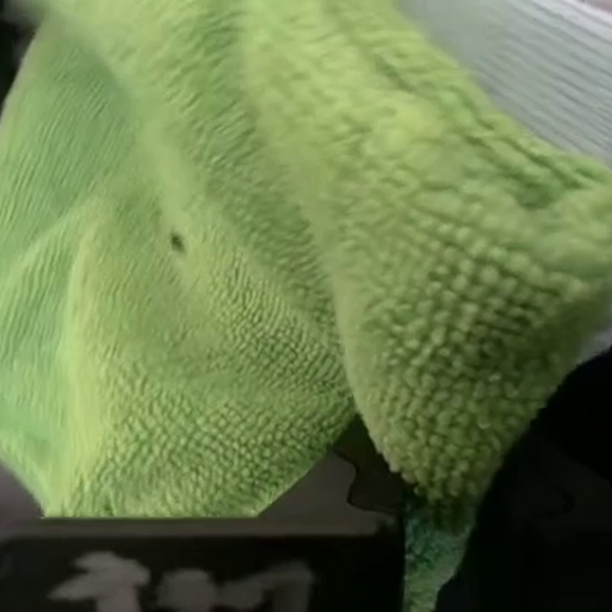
Horizontally, the green towel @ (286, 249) is offset from the gripper to the left.
The up/down offset of the green towel from the tool axis, in the gripper's own frame, is 1.2 inches up.
Only counting the approach direction, the green towel is forward of the fingertip plane by 0.3 inches.
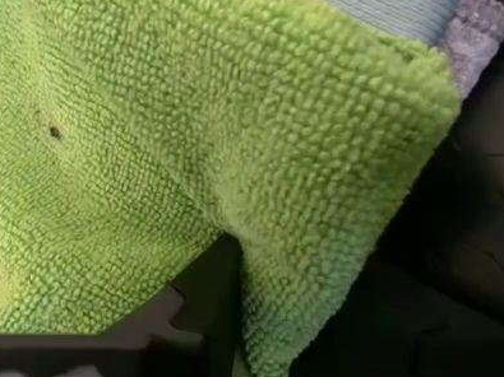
Horizontally, the green towel @ (158, 106) is offset from the gripper to the left.
The up/down offset of the green towel @ (158, 106) from the tool axis, in the gripper's own frame, is 1.5 inches up.
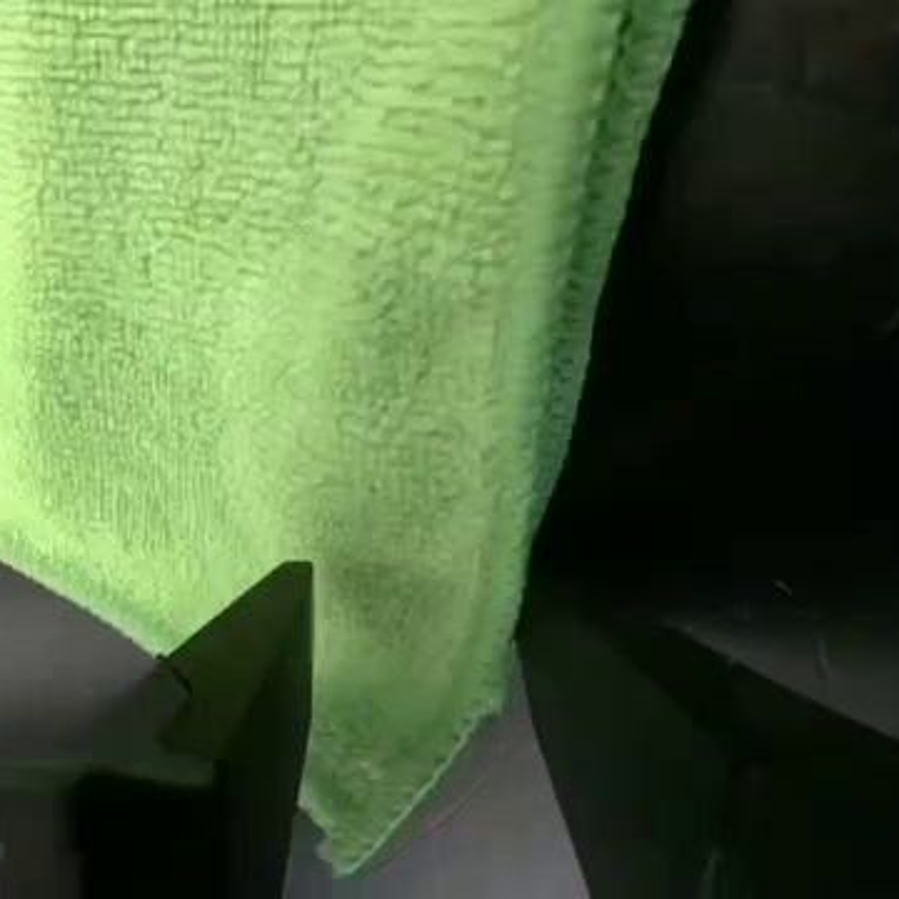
Horizontally, the green towel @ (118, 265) is offset from the gripper to the left.
The up/down offset of the green towel from the tool axis, in the gripper's own frame, is 1.6 inches up.
